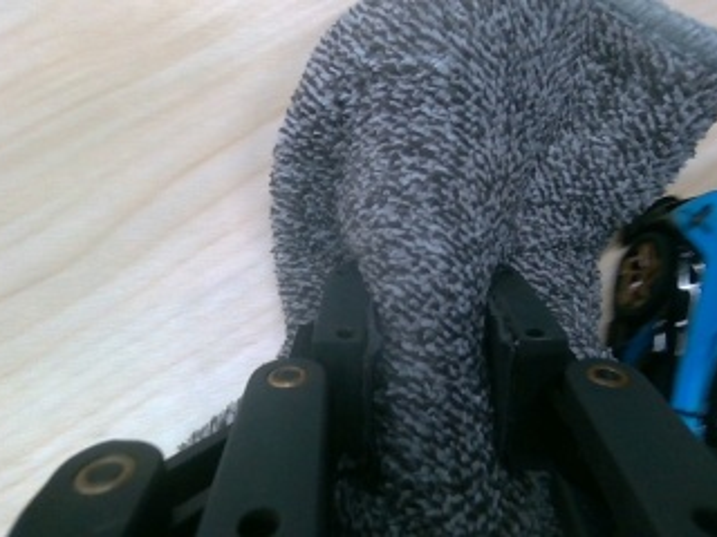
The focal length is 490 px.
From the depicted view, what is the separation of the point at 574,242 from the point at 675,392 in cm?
4.0

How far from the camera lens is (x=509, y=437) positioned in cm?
6.9

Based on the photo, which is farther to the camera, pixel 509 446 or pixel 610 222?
pixel 610 222

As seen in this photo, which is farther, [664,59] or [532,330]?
[664,59]

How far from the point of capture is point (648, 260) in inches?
4.35

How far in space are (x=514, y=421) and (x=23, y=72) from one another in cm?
15.1

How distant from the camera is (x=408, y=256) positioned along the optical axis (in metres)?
0.07

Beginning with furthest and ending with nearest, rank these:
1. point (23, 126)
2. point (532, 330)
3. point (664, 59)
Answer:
1. point (23, 126)
2. point (664, 59)
3. point (532, 330)

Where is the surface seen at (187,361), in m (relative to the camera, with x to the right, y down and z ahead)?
(-0.041, 0.022, 0.117)

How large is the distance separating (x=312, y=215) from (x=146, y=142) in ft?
0.22

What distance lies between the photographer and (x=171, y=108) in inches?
5.24

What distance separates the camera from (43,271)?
12.1cm

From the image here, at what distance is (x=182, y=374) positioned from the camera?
0.12 meters

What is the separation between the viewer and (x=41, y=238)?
0.12 metres

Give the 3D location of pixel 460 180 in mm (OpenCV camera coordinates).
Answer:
(16, -13, 74)

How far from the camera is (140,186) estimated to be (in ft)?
0.42

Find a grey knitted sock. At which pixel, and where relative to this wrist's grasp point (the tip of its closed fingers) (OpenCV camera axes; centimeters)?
(505, 135), offset (1.1, -2.9, -3.4)

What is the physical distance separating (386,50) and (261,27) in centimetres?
7.7
